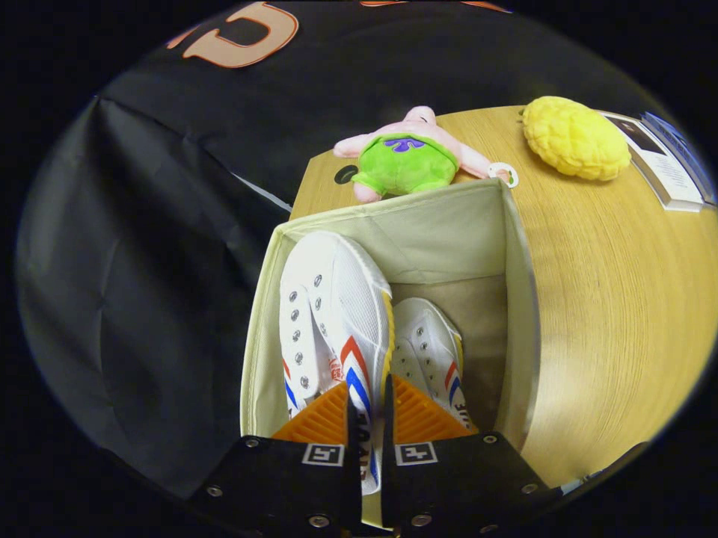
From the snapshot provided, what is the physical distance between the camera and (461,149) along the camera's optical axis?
0.979ft

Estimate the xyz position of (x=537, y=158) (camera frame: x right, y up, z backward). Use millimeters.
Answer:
(274, 205, -271)

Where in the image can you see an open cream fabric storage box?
(517,298)

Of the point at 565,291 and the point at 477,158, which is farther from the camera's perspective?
the point at 477,158

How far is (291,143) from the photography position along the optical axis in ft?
2.13

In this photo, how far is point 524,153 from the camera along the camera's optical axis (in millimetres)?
286

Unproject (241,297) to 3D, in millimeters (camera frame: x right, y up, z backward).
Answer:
(-383, -100, -728)

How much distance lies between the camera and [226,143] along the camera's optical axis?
619mm

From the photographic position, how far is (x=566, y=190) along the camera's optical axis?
234 millimetres

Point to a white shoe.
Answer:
(342, 298)

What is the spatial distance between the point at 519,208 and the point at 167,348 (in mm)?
872

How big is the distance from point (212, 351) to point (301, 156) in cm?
75.4

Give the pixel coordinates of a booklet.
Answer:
(667, 164)

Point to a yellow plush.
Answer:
(573,138)

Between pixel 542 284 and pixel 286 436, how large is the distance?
0.951 feet

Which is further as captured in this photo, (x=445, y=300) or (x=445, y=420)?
(x=445, y=300)

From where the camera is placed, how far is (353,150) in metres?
0.33

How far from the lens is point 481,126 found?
1.164 feet

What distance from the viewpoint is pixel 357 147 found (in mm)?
324

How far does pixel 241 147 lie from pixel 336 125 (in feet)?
1.08

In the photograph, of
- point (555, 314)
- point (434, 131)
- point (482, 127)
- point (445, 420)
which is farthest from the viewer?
point (482, 127)
